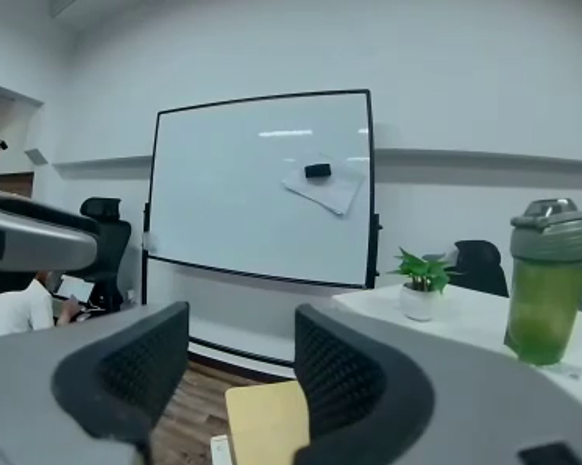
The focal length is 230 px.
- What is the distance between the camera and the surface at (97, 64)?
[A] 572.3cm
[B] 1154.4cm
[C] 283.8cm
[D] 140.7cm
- [D] 140.7cm
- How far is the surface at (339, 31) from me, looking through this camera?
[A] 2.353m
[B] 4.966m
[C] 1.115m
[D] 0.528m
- [C] 1.115m
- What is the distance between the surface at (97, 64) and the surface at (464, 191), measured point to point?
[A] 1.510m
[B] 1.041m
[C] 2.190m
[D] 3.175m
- [D] 3.175m
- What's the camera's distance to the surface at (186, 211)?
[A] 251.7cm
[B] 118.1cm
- [B] 118.1cm
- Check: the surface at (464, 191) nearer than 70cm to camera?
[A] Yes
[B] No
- [B] No
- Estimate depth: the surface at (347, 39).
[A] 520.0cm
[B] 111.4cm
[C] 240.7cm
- [B] 111.4cm
